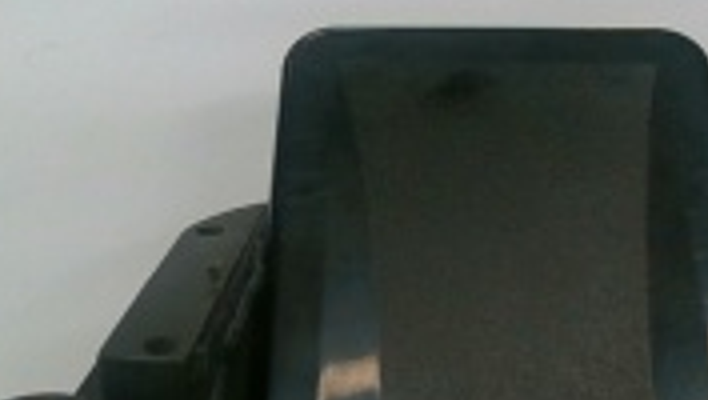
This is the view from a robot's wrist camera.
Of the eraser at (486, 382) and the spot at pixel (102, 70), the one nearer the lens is the eraser at (486, 382).
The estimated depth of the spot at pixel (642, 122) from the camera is 9 centimeters.
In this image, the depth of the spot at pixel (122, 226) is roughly 13 centimeters.
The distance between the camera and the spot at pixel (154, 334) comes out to 7 centimeters.
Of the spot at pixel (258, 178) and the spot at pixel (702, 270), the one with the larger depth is the spot at pixel (258, 178).
